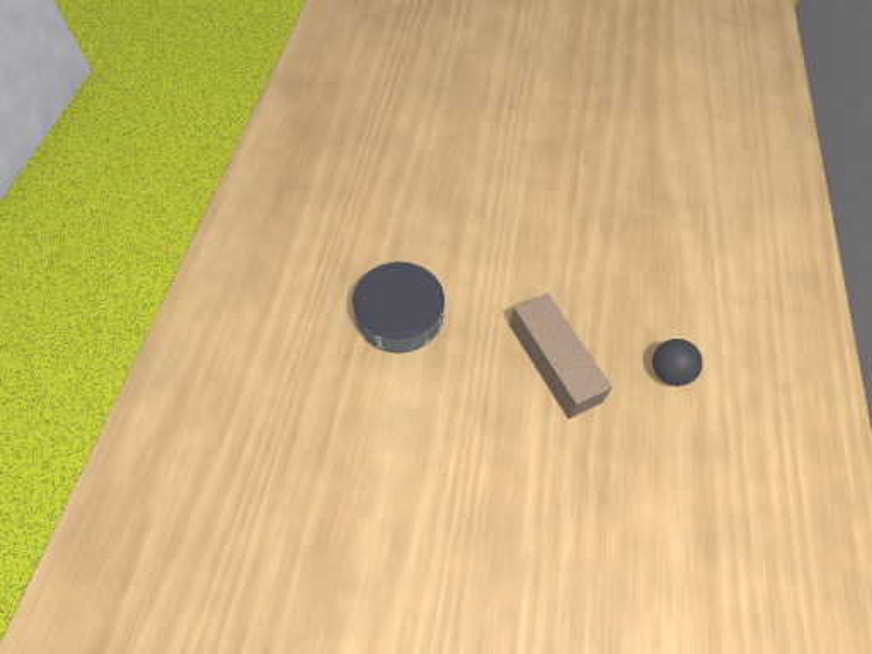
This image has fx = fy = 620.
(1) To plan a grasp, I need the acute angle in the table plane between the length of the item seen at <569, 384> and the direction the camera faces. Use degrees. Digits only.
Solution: 28
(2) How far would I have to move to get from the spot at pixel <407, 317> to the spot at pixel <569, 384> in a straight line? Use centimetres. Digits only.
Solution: 15
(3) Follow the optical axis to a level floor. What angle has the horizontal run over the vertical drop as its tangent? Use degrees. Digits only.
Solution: 30
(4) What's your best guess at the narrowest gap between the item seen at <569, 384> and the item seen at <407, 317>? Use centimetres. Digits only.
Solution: 6
